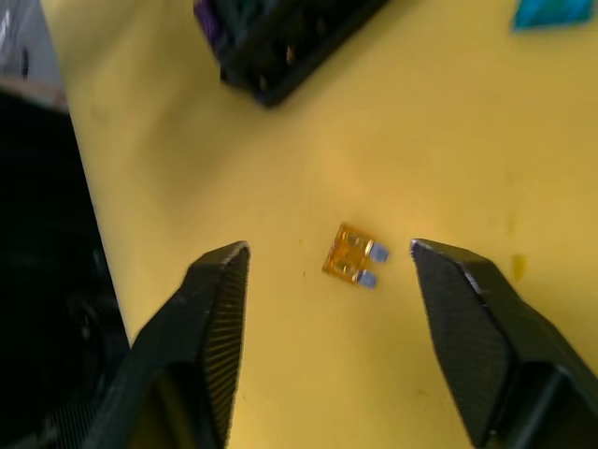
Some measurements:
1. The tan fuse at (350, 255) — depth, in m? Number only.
0.127
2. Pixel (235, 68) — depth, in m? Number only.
0.139
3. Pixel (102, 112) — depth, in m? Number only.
0.245
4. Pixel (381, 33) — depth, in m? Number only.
0.135
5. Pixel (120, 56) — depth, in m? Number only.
0.241
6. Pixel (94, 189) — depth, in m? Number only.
0.240
